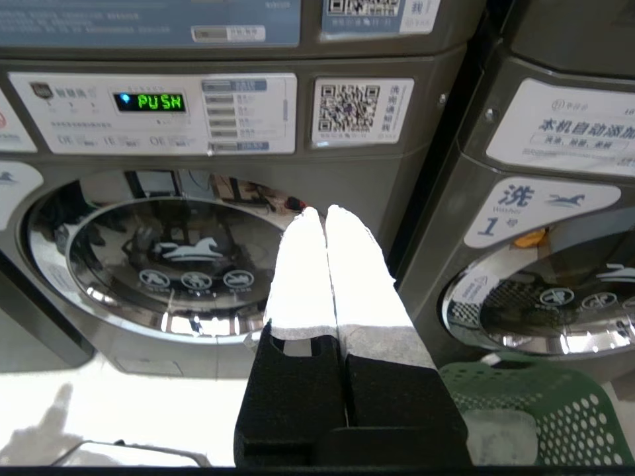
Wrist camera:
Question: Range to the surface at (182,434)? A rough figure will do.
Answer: 109 centimeters

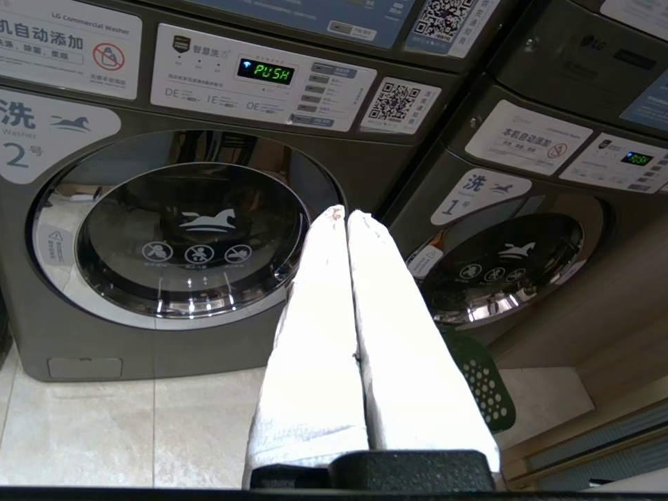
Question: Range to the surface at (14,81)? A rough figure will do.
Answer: 49 centimeters

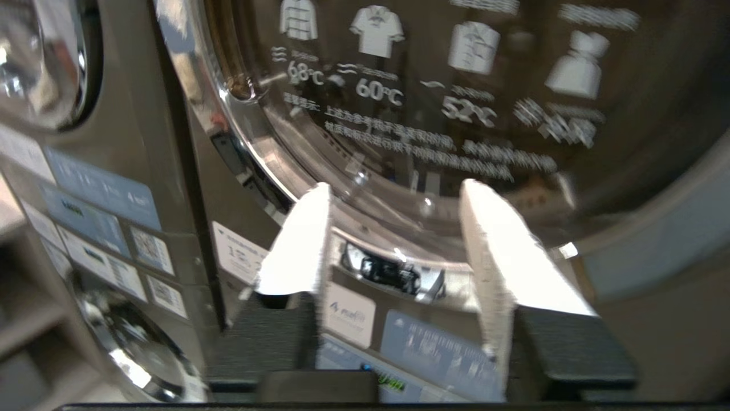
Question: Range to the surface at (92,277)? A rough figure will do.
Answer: 98 centimeters

